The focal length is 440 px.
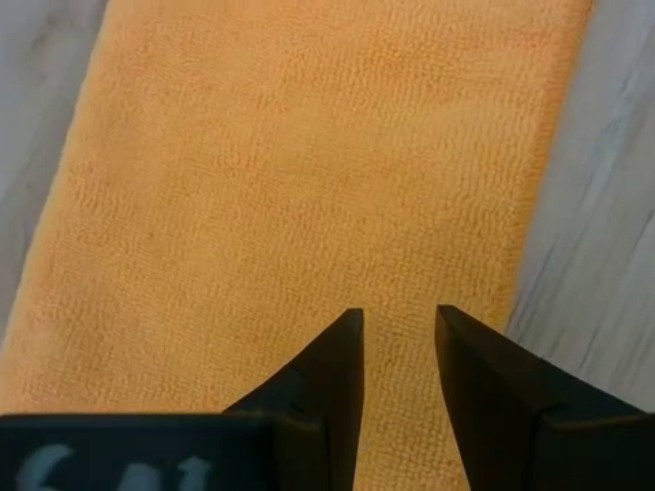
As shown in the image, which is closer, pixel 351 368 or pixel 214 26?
pixel 351 368

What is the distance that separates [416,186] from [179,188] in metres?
0.077

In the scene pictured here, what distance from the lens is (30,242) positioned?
16.3 cm

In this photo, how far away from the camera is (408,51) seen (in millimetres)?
135

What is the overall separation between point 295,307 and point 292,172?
42 mm

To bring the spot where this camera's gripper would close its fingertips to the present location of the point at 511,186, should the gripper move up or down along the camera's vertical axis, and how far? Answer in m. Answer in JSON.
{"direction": "up", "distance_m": 0.037}

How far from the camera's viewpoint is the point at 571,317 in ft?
0.390

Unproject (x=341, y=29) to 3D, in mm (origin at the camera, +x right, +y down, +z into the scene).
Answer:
(5, -69, 140)

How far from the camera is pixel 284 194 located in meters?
0.140

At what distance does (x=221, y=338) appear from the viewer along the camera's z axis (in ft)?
0.454

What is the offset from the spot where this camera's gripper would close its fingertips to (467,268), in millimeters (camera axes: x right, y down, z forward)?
(22, -14, 14)

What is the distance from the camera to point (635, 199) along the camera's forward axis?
118 millimetres

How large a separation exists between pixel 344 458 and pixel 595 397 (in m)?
0.039

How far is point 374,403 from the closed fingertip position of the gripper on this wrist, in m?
0.030

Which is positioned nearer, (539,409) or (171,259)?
(539,409)

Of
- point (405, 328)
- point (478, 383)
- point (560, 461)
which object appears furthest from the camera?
point (405, 328)

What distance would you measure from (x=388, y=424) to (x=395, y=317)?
30 mm

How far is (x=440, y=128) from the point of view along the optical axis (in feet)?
0.425

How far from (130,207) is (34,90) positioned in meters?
0.064

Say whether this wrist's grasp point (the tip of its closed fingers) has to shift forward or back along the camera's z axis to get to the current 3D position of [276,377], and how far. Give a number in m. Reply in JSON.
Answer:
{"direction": "back", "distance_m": 0.039}

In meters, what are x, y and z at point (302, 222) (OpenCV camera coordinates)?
(-0.008, -0.007, 0.137)

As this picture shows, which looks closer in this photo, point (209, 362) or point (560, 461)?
point (560, 461)

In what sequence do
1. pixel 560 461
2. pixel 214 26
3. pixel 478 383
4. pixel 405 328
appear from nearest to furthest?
pixel 560 461 → pixel 478 383 → pixel 405 328 → pixel 214 26

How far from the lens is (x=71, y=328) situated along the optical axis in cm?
15.0

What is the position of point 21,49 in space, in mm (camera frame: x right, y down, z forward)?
(-115, -74, 173)

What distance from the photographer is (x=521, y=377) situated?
66 mm

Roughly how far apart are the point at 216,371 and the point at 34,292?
0.231 feet
